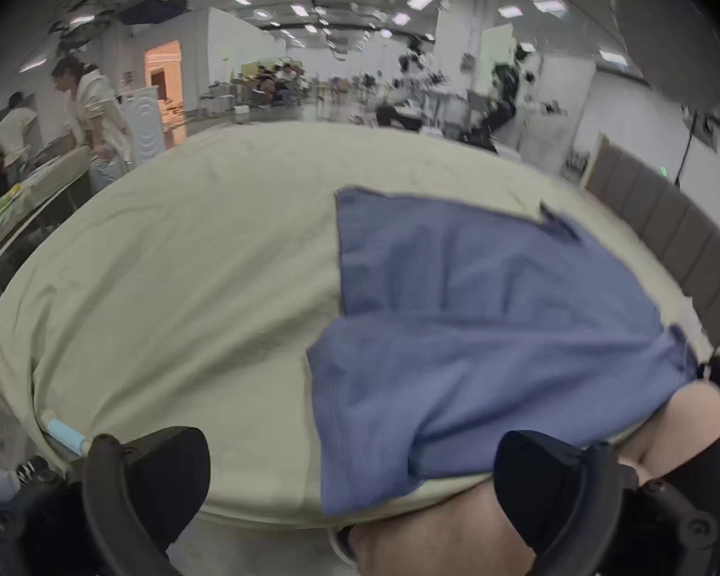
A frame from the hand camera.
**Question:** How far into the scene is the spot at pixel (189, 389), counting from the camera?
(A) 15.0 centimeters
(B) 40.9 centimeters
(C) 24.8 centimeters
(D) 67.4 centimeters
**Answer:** A

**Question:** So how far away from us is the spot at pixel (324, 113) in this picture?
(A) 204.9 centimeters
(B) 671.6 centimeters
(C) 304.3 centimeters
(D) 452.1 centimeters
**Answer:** D

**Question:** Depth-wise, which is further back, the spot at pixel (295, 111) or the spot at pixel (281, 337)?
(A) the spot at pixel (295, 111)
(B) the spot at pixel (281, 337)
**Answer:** A

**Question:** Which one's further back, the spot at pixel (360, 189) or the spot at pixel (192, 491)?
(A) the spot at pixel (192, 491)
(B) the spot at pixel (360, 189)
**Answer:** B

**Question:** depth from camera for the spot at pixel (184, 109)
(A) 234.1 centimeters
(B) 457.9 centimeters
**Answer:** B

